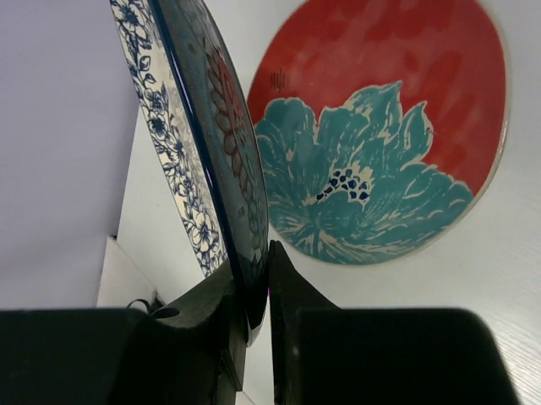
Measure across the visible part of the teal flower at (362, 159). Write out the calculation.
True size ≈ 12.3 cm
Endpoints: (352, 95), (380, 261)
Apparent size = √((380 − 352)² + (261 − 95)²) = 168 px
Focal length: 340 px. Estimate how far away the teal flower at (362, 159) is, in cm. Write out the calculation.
Depth = focal length × true size / apparent size = 340 × 12.3 / 168 = 24.9 cm
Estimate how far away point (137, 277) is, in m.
0.585
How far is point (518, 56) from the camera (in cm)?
21.5
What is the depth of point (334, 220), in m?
0.257
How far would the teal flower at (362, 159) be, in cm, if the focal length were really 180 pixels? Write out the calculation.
Depth = focal length × true size / apparent size = 180 × 12.3 / 168 = 13.2 cm
